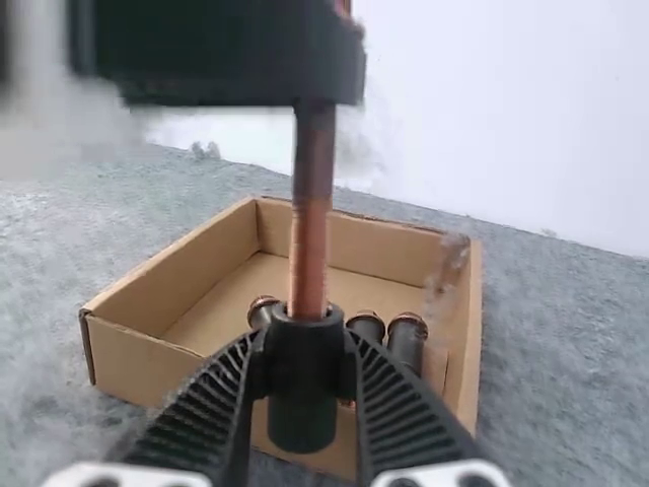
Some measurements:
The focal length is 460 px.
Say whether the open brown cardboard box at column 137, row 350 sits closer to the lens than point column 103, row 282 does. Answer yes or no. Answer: yes
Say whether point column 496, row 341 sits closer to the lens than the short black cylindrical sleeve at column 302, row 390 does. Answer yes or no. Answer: no
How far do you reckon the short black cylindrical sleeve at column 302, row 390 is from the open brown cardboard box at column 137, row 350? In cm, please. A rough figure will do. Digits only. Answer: 12
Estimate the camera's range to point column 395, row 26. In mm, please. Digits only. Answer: 422
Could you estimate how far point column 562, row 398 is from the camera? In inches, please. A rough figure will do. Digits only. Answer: 10
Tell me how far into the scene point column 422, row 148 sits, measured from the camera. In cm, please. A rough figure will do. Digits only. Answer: 47
